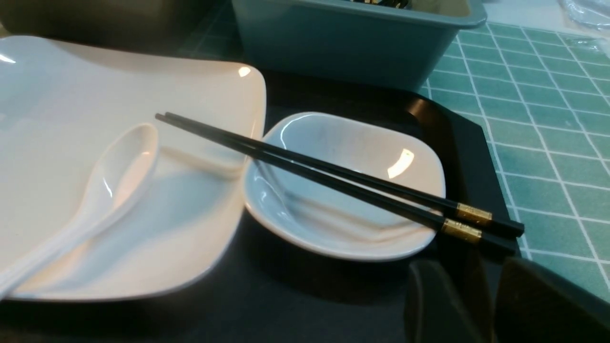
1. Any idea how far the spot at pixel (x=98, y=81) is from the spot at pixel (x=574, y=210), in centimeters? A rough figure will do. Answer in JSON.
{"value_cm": 39}
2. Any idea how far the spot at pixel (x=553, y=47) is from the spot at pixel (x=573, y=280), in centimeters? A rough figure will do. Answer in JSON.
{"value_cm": 39}
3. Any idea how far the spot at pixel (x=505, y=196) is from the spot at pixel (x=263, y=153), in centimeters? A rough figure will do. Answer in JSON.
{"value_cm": 19}
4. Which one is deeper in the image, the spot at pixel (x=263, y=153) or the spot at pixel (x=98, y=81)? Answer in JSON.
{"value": "spot at pixel (x=98, y=81)"}
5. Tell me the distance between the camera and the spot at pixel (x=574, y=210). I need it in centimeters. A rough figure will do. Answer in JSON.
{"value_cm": 33}
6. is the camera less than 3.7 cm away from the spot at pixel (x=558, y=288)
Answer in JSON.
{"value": false}
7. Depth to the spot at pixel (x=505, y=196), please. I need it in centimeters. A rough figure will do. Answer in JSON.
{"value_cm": 33}
